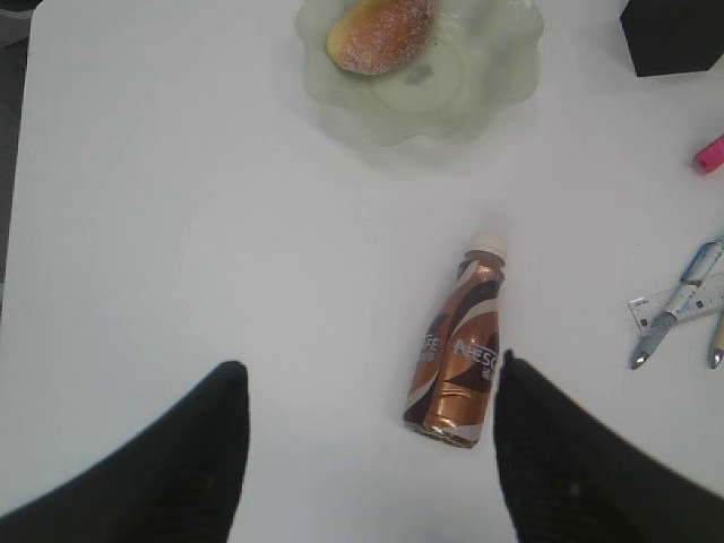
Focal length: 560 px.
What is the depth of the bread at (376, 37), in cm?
51.6
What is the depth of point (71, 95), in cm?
53.9
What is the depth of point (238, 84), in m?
0.540
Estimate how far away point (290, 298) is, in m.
0.475
